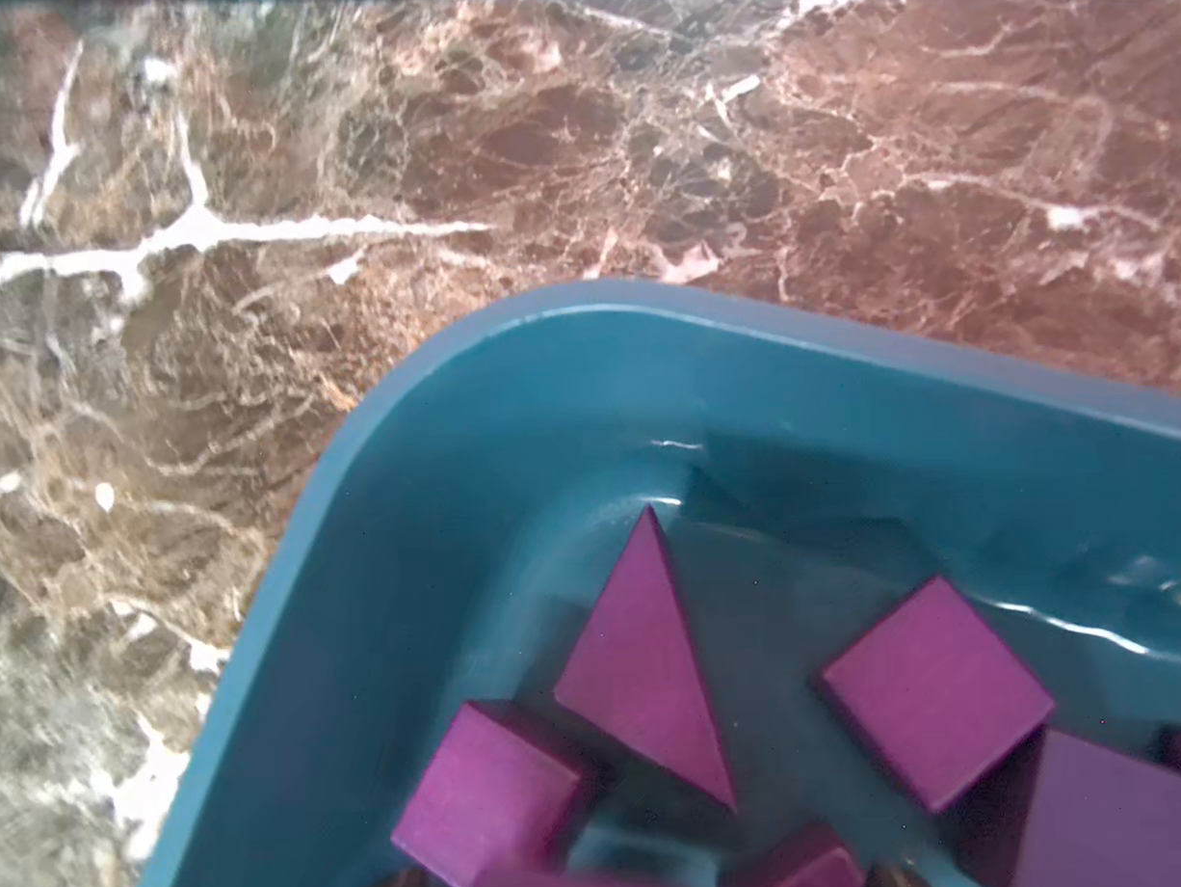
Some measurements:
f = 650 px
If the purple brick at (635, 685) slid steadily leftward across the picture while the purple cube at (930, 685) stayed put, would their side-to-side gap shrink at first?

no

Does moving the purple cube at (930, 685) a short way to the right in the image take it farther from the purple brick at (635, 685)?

yes

